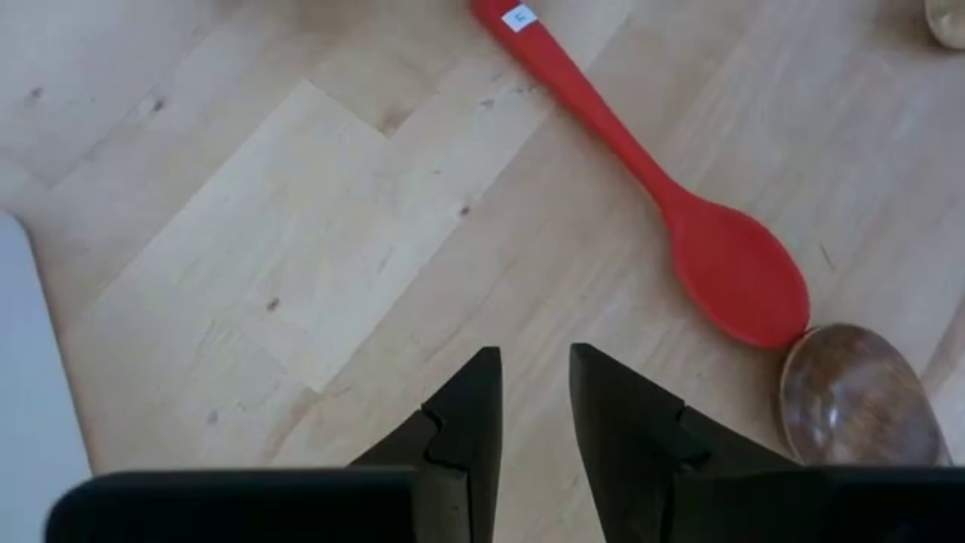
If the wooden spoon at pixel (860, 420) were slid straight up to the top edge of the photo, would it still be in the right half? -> yes
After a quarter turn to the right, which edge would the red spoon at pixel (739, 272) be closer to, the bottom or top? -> bottom
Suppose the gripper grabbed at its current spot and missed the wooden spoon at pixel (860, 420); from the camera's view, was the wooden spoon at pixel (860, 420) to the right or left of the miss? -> right
